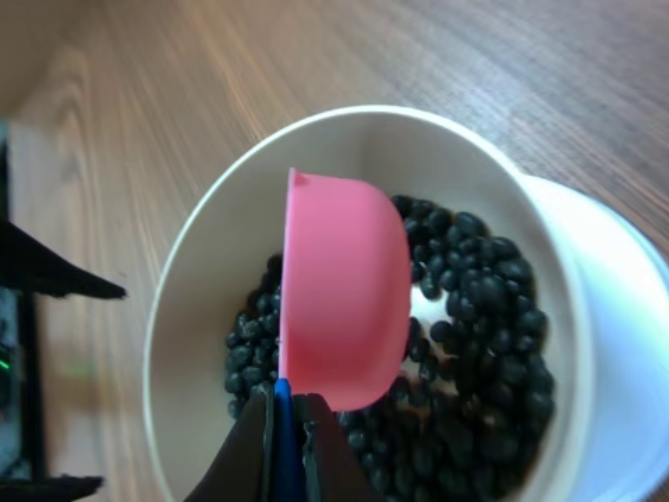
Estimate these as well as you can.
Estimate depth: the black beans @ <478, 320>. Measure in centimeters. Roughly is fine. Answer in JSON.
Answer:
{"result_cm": 17}
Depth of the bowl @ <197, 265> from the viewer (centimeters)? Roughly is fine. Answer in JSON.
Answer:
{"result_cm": 19}
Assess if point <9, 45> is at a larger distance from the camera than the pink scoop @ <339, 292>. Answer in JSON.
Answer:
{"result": true}
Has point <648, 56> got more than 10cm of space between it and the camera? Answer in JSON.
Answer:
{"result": true}
